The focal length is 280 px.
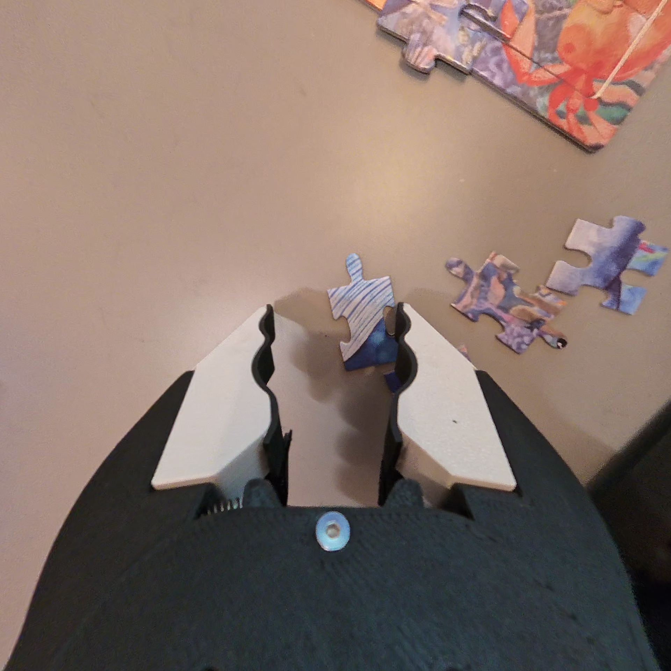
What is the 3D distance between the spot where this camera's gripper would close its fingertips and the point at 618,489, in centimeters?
18.2

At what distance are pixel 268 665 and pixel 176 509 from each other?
3.1 cm

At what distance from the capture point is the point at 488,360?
155mm

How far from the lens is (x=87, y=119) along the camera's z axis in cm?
14.4

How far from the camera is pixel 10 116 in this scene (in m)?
0.146

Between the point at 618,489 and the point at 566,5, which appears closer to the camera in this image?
the point at 566,5

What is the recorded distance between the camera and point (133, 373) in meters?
0.171

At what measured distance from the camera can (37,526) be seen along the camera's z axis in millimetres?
200

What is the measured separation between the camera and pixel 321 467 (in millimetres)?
175

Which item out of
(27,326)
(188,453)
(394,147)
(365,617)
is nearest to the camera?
(365,617)

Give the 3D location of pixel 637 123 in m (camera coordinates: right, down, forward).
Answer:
(0.137, -0.096, 0.128)

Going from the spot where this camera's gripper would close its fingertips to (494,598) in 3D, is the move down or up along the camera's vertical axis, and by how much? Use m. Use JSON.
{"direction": "down", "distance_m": 0.055}

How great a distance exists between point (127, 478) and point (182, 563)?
27mm

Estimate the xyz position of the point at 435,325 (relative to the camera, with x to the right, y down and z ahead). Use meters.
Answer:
(0.055, -0.005, 0.154)

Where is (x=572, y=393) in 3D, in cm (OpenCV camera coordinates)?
(13.0, 3.2, 15.5)

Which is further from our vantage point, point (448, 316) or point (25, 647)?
point (448, 316)

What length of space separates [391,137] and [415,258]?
5.9 cm

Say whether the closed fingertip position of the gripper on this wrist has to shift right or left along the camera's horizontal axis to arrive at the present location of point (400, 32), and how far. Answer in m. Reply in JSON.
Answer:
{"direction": "right", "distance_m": 0.029}

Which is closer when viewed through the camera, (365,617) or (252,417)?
(365,617)

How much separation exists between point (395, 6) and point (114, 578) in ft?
0.694

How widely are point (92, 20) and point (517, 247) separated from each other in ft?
0.766

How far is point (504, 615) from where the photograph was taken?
0.040 metres

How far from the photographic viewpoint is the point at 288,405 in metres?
0.169

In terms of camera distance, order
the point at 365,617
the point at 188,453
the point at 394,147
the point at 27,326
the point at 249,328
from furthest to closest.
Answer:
the point at 27,326, the point at 394,147, the point at 249,328, the point at 188,453, the point at 365,617

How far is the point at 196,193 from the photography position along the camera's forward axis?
14.8cm

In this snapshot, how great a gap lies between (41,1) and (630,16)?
0.878 feet

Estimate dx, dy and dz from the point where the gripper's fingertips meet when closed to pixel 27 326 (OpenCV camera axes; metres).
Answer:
(-0.186, 0.010, 0.018)
